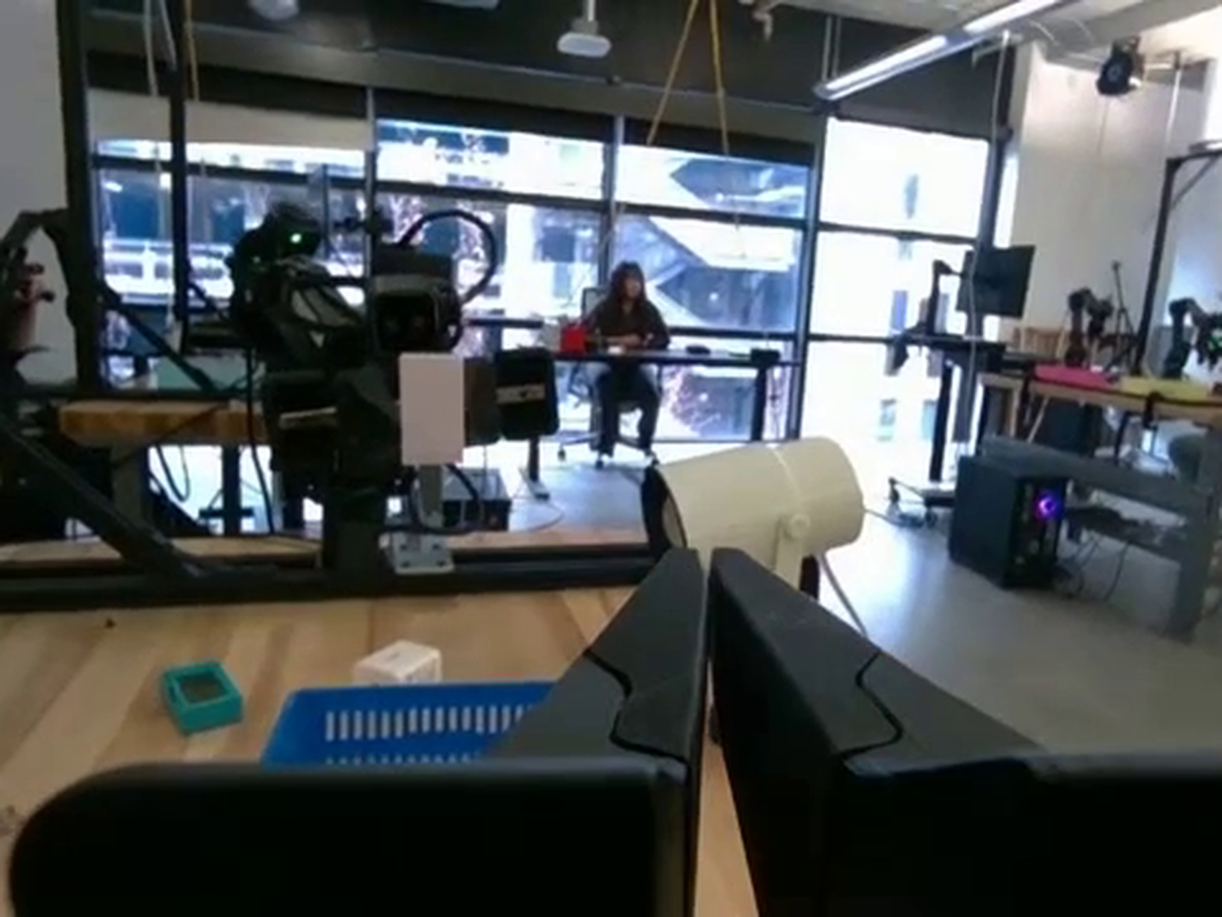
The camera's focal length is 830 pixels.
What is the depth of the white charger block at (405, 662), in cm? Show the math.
True span ~ 5.2 cm
Opposite edges: (357, 662), (439, 662)
Span in the image = 439 - 357 = 82 px
Depth = focal length * true span / span in the image = 830 * 5.2 / 82 = 52.6 cm
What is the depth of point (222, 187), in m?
3.660
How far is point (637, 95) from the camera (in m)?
4.184
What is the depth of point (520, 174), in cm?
412.9
